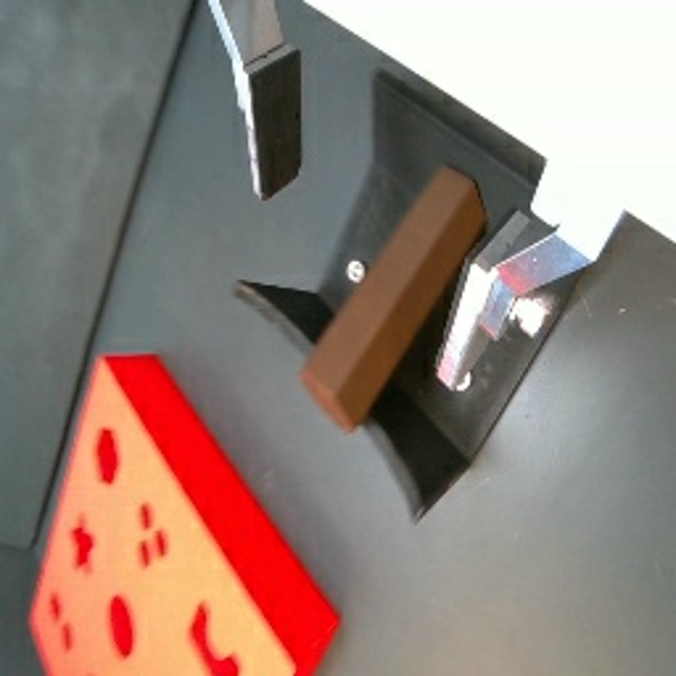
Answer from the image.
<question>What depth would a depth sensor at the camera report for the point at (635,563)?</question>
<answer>approximately 18.0cm</answer>
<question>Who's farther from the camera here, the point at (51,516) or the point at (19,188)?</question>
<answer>the point at (51,516)</answer>
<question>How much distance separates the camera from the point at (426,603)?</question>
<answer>approximately 23.0cm</answer>
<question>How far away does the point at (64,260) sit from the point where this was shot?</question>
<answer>approximately 38.1cm</answer>
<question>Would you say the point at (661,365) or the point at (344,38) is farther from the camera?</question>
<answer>the point at (344,38)</answer>
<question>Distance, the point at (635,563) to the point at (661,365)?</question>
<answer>approximately 6.6cm</answer>
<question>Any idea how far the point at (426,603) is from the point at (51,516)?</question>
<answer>approximately 44.4cm</answer>
